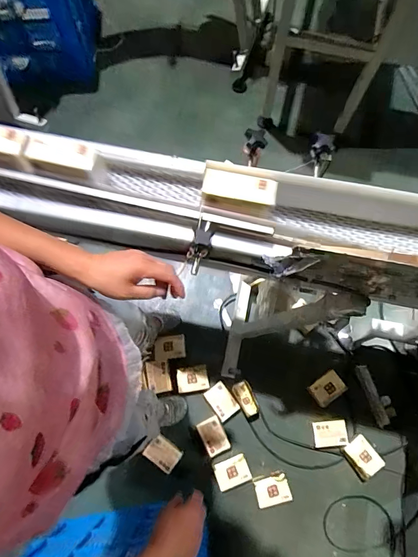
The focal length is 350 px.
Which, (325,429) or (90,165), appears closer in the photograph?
(90,165)

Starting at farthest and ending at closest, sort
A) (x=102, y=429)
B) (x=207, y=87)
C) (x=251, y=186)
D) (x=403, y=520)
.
(x=207, y=87), (x=403, y=520), (x=251, y=186), (x=102, y=429)

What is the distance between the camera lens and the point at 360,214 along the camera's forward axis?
2.203ft

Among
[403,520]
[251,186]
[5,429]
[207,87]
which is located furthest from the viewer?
[207,87]

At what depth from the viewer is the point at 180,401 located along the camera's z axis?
133.3 centimetres

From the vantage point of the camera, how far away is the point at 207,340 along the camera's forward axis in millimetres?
1381

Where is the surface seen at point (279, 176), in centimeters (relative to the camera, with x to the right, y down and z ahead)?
(12.0, -17.3, 60.1)

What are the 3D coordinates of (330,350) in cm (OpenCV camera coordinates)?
(49.0, 29.2, 142.5)

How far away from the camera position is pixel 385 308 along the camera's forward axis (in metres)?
1.446

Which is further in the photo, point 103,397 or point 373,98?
point 373,98

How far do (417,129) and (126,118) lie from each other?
4.596ft

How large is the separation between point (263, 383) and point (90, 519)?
0.789 meters

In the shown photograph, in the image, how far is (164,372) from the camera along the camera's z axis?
1.327 metres

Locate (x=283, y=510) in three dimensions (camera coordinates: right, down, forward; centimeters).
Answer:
(26.0, 81.3, 123.4)

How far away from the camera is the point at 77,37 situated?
1.583 metres

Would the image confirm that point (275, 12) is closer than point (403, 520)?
No

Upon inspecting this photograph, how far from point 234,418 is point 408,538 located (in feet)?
2.309

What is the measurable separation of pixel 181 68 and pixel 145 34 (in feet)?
0.833

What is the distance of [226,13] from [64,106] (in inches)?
36.40

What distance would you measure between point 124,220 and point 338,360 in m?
1.107

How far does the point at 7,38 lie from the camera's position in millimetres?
1394

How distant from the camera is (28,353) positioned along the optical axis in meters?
0.266

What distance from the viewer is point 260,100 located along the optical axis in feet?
5.478
